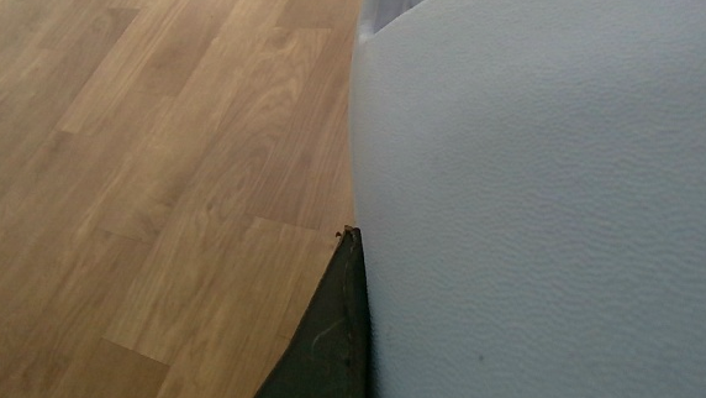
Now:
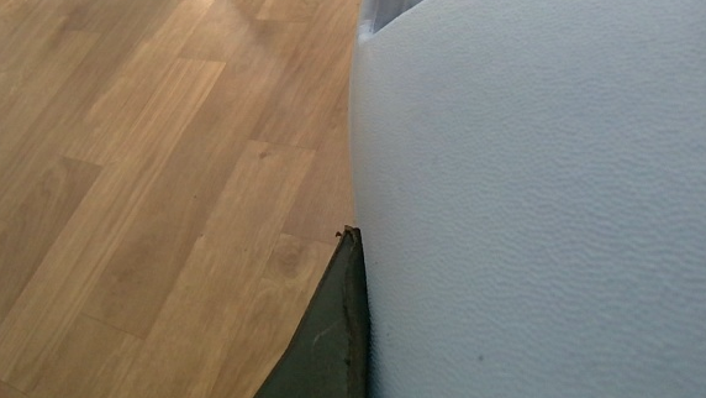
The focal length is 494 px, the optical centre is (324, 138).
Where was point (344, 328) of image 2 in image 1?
on the gripper
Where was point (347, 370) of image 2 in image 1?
on the gripper
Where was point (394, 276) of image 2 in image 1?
on the gripper
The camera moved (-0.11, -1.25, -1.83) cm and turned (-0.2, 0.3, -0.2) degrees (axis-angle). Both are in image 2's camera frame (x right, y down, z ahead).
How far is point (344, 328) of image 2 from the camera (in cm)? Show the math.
Match in image 1: it moves with the camera, so can't triangulate
Depth by eye ~ 6.8 cm
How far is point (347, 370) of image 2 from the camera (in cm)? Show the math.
Match in image 1: it moves with the camera, so can't triangulate
Depth by eye ~ 6.2 cm
